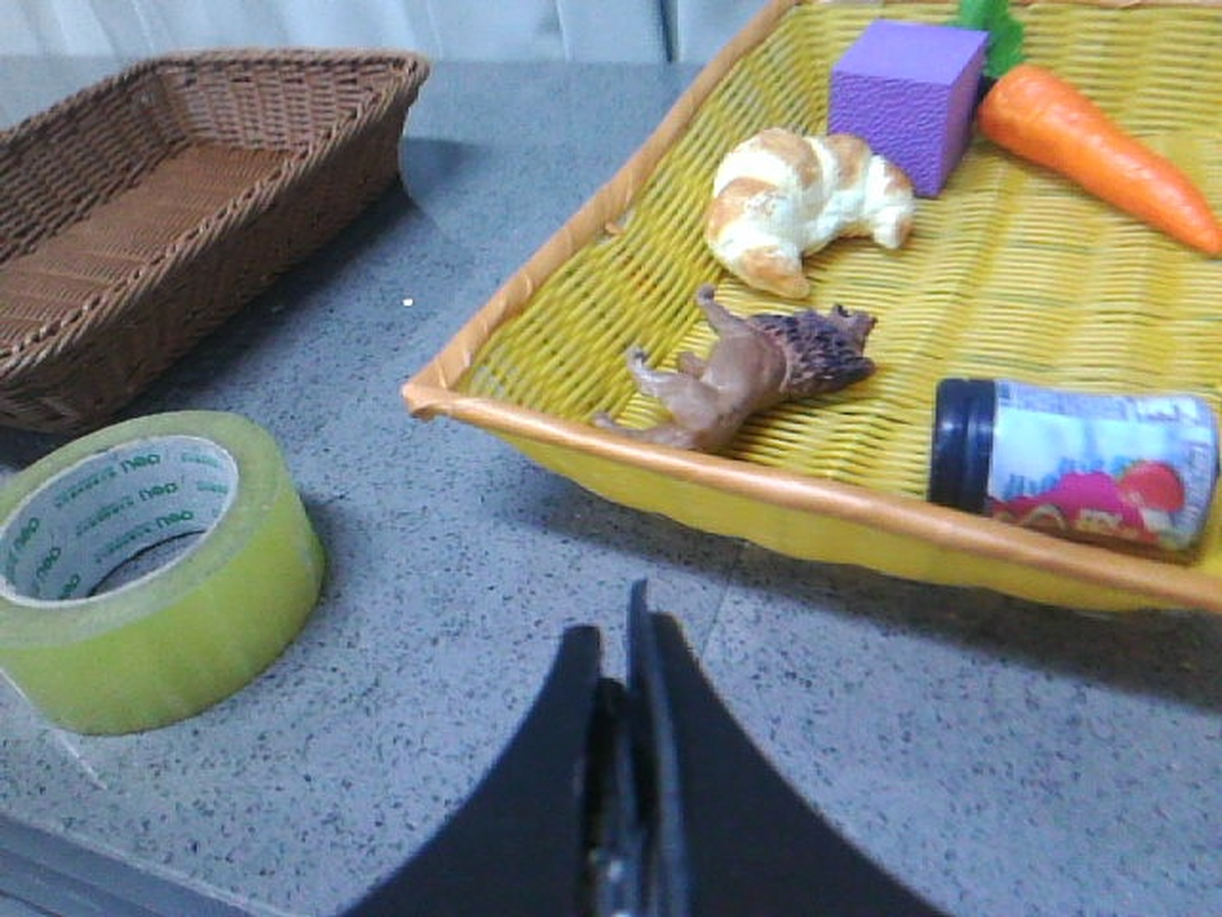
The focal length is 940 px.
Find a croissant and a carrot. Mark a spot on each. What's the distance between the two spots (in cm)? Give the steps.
Croissant: pixel (791, 191), depth: about 43.0 cm
Carrot: pixel (1033, 113), depth: about 46.2 cm
Offset across the image: about 13.2 cm
Depth offset = 46.2 - 43.0 = 3.2 cm
Distance = sqrt(offset across the image^2 + depth offset^2) = sqrt(13.2^2 + 3.2^2) = 13.6 cm
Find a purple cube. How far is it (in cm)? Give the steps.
Position in the image: (905, 81)
Opposite edges: (832, 92), (971, 116)
Apparent size = sqrt((971 - 832)^2 + (116 - 92)^2) = 141 px
Physical size: about 7.3 cm
Depth = focal length * physical size / apparent size = 940 * 7.3 / 141 = 48.7 cm
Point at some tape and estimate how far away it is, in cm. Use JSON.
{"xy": [184, 495], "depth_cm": 36.3}
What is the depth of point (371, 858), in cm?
26.6
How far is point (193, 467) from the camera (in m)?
0.352
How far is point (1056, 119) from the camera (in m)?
0.455
